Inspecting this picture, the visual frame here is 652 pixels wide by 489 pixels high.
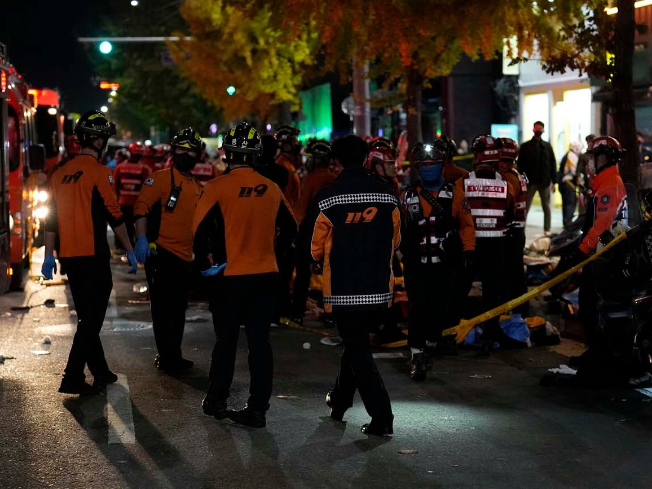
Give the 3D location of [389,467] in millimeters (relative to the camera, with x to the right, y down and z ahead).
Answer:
(360, 1267, 12554)

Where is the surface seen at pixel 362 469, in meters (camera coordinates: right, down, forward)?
(0.21, 1.27, 12.49)

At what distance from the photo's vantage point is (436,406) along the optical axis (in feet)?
52.3

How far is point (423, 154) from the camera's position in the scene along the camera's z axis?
59.8 ft

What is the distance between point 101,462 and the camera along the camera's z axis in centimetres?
1264

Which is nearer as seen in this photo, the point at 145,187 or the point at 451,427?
the point at 451,427

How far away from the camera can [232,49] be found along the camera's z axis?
6720 cm

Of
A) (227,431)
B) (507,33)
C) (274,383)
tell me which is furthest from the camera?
(507,33)

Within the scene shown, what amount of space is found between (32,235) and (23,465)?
877 inches

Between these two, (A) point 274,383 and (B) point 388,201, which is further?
(A) point 274,383

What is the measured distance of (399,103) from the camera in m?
45.2

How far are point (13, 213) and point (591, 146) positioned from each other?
10.4 m

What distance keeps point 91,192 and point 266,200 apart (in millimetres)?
2493

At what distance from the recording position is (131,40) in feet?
213

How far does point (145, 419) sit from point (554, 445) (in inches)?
114

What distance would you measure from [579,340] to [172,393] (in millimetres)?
6696

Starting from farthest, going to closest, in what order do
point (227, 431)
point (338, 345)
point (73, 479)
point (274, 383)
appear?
point (338, 345), point (274, 383), point (227, 431), point (73, 479)

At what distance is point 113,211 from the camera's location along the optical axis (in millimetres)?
16598

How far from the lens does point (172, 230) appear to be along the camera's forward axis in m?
18.4

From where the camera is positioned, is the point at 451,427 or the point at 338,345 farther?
the point at 338,345

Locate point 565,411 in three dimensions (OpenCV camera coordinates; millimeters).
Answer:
(1693, 1178, 15605)

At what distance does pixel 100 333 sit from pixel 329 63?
16.0m

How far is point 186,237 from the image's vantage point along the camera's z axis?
18503 mm
